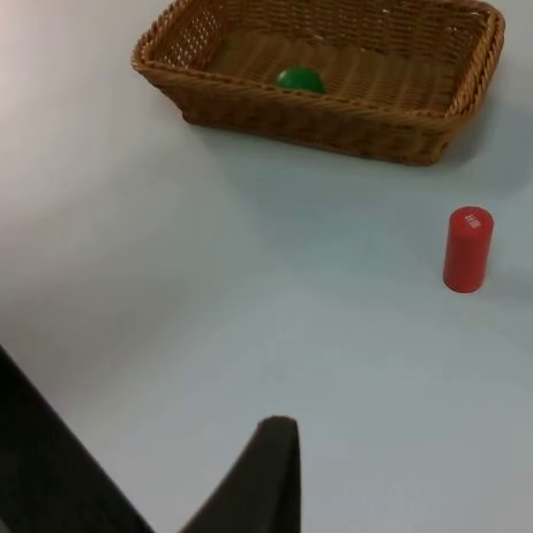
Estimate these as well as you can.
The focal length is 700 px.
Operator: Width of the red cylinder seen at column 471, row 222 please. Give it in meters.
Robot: Looks like 0.03 m.
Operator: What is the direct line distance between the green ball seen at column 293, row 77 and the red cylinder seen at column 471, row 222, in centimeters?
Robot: Straight line: 23 cm.
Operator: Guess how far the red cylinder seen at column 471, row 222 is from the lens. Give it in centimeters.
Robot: The red cylinder seen at column 471, row 222 sits about 46 cm away.
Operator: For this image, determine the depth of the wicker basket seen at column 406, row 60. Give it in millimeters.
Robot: Estimated at 675 mm.
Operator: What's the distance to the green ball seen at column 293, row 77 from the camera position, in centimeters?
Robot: 60 cm from the camera.
